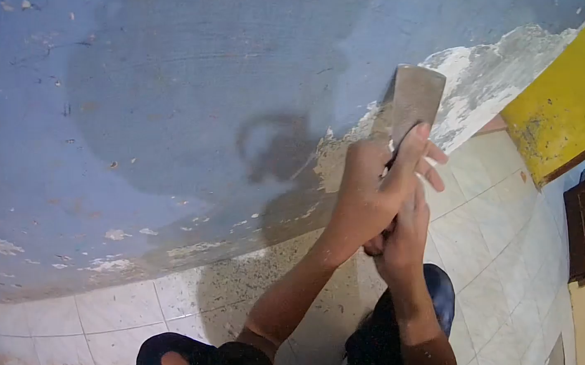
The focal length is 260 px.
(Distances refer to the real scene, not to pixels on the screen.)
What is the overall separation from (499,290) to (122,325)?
1.456 meters

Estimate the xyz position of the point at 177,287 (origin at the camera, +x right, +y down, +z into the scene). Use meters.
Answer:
(-0.326, 0.288, 0.612)

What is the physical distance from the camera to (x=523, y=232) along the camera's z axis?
1012 mm

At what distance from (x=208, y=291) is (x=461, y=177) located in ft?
3.812

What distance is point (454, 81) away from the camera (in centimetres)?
22.4

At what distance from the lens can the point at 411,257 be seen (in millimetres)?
227

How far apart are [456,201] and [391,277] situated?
3.016 feet

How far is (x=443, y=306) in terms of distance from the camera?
0.326 m

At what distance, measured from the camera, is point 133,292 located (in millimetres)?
576

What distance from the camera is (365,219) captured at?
20.9cm

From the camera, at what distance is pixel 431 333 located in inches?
10.15

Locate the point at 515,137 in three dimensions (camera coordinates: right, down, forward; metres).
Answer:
(1.647, -0.344, 1.333)

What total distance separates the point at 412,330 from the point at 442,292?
0.123m

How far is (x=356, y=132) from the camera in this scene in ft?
0.881

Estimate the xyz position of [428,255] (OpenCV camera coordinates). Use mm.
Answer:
(476, 262, 781)

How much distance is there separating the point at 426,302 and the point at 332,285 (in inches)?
18.70

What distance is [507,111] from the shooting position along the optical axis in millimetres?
1353
